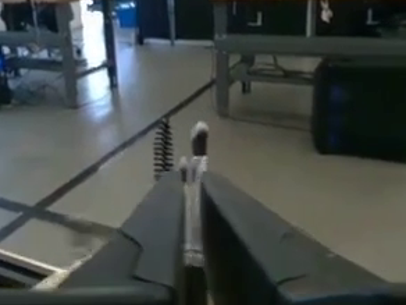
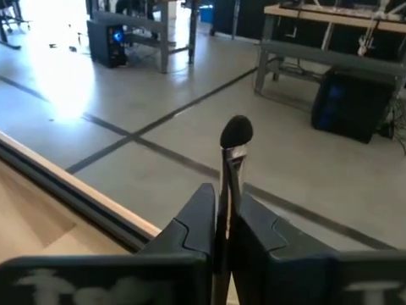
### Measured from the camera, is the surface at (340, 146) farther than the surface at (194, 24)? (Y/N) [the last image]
N.

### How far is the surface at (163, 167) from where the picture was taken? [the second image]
179 centimetres.

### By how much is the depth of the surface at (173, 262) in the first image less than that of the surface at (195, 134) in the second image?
208 centimetres.

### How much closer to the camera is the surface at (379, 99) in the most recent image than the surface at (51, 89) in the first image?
149 centimetres.

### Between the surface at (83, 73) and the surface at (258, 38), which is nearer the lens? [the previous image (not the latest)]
The surface at (258, 38).

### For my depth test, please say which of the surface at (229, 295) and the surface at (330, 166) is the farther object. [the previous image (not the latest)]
The surface at (330, 166).

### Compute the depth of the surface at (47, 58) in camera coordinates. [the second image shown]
347 centimetres.

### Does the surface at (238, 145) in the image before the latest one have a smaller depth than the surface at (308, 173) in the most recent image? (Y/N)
N.

